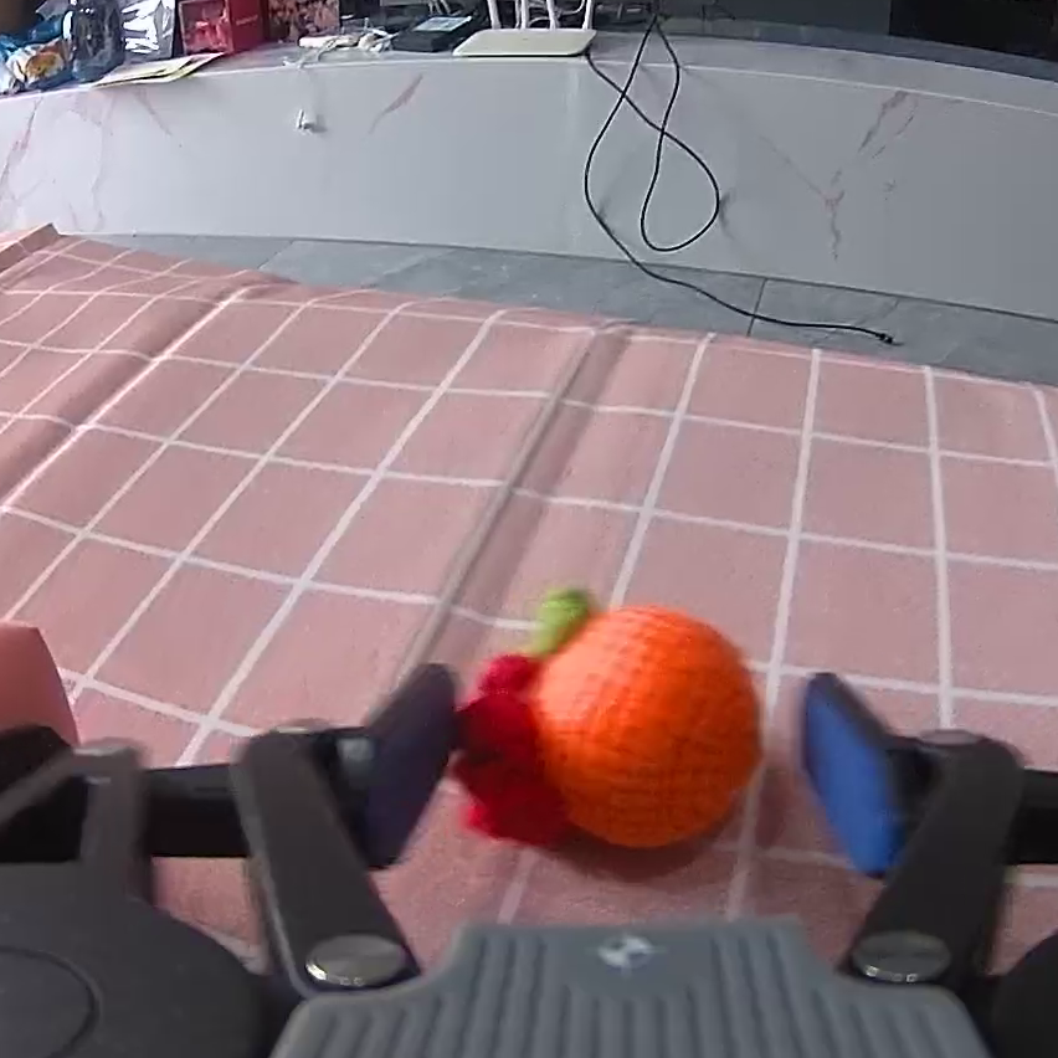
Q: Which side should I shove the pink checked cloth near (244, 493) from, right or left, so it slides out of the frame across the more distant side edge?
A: Left.
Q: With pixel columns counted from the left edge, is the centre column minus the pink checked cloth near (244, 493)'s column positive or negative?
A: Positive.
